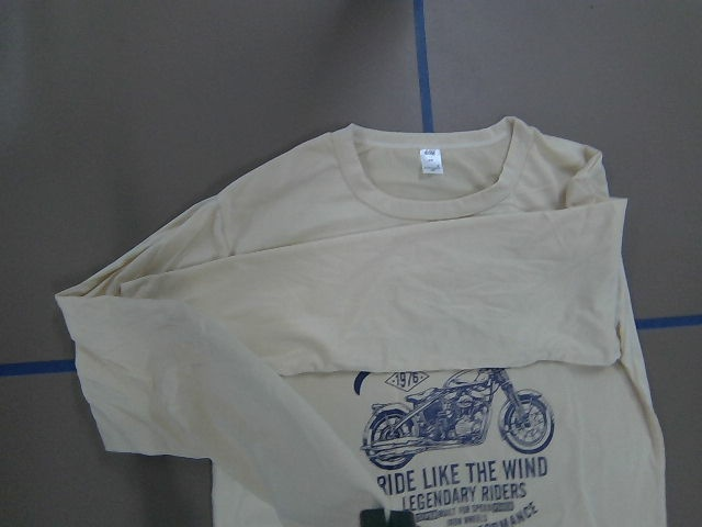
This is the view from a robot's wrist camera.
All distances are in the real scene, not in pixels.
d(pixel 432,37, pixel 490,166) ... 13.8 cm
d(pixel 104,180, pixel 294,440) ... 33.4 cm
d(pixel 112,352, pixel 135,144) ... 18.6 cm
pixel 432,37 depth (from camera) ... 49.7 cm
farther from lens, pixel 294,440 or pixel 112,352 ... pixel 112,352
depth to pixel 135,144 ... 45.1 cm
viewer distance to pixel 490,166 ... 48.9 cm
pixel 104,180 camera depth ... 44.3 cm
